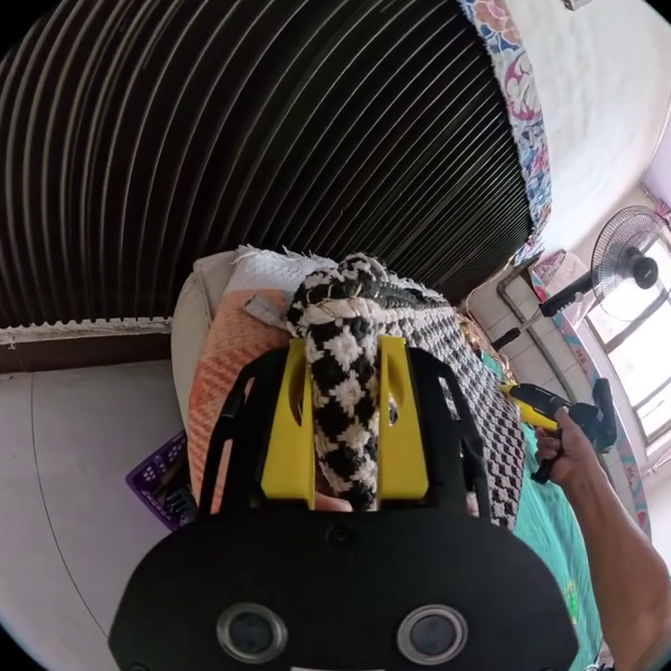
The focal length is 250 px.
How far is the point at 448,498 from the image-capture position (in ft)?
0.18

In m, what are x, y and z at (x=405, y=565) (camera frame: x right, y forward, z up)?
(0.014, 0.038, -0.047)

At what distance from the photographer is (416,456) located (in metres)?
0.07

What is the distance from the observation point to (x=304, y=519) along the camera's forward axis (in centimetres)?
4.9

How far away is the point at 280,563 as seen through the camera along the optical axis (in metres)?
0.04

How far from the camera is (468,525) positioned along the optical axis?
0.144ft

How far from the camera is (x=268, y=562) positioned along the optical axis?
39 millimetres

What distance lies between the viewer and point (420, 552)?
40 millimetres

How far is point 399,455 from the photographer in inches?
2.72

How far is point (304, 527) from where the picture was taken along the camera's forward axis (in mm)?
47
